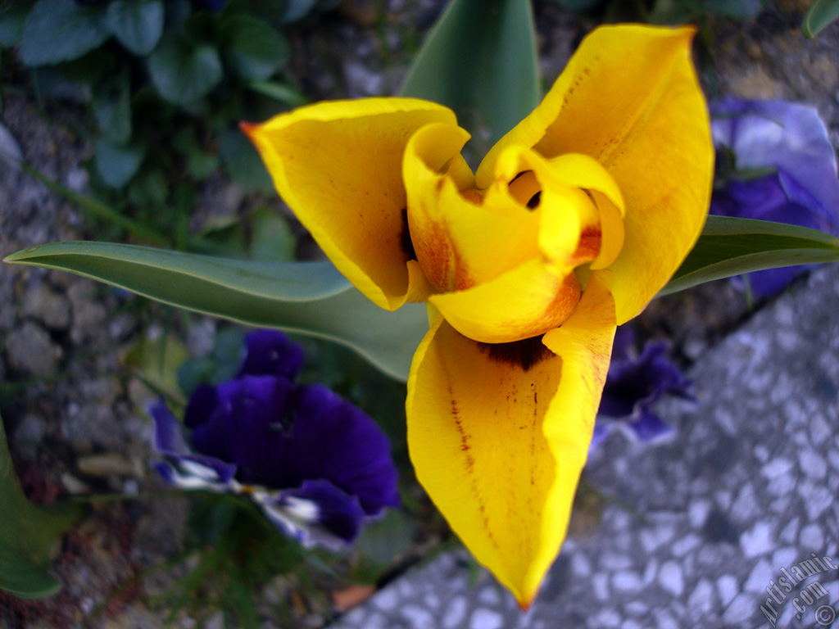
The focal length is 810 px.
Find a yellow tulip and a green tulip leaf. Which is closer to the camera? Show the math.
Yellow tulip: pixel (512, 264), depth ≈ 13.2 cm
Green tulip leaf: pixel (247, 292), depth ≈ 17.0 cm
Depths: 13.2 < 17.0
Answer: yellow tulip
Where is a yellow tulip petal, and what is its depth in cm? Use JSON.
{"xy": [510, 435], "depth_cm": 14.2}
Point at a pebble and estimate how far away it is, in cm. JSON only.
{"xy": [109, 465], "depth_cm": 28.6}
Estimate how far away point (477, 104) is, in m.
0.232
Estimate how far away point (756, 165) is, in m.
0.262
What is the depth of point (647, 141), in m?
0.135
